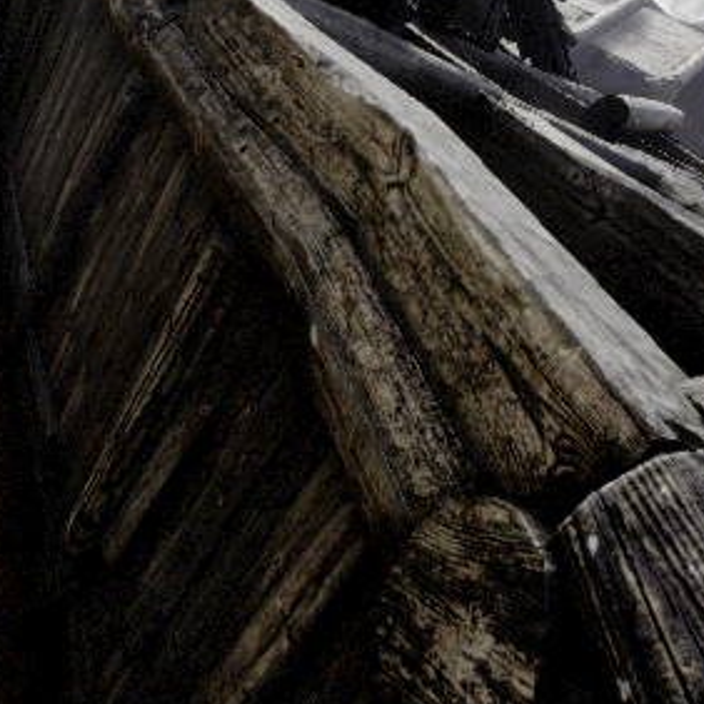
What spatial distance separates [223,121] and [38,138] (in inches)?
173

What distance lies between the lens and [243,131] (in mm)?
3718

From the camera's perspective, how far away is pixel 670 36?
22.4 meters

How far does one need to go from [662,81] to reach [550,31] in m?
9.35

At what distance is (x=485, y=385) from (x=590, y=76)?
21.6 m

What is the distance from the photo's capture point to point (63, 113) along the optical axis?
6.90 m

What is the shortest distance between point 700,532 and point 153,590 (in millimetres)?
2431

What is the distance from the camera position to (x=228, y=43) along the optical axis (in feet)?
13.7

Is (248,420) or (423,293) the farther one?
(248,420)

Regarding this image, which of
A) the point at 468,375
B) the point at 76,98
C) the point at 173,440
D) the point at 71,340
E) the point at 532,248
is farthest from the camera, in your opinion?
the point at 76,98

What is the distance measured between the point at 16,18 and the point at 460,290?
968 centimetres

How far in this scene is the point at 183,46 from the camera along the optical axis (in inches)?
185

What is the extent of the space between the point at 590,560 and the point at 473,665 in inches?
14.7

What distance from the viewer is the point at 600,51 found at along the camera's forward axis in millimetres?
21467

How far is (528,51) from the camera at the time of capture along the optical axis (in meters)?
15.0

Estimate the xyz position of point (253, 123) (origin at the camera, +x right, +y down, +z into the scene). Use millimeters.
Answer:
(-482, -1063, 3731)

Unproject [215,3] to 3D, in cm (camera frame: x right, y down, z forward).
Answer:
(-79, -196, 448)

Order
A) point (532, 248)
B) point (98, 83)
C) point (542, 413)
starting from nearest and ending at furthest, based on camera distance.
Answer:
point (542, 413), point (532, 248), point (98, 83)

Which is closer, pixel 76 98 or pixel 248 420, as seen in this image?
pixel 248 420

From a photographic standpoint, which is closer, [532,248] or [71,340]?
[532,248]

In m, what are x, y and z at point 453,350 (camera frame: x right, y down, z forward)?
(0.27, 0.00, 2.33)

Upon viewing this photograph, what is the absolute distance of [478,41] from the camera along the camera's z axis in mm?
6901

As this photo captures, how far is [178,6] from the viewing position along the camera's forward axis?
525 centimetres
